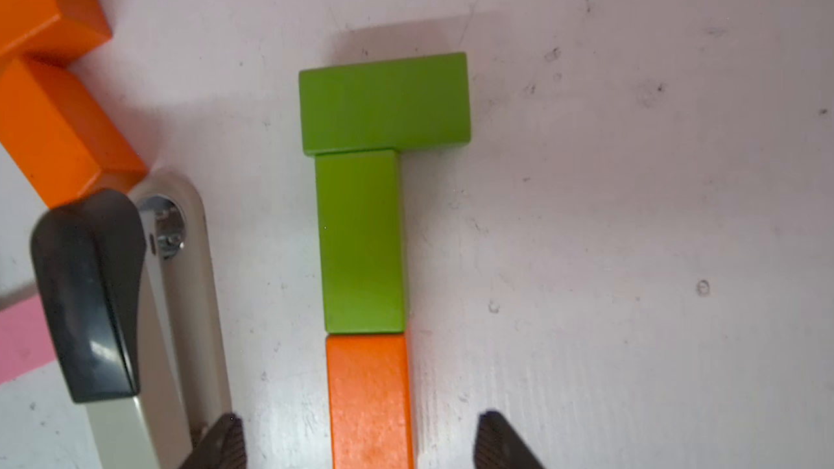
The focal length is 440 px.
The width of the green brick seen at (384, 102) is 3.0 cm.
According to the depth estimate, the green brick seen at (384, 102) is 15.6 cm from the camera.
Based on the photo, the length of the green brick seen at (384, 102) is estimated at 6.1 cm.
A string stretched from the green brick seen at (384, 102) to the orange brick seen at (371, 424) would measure 10.8 cm.
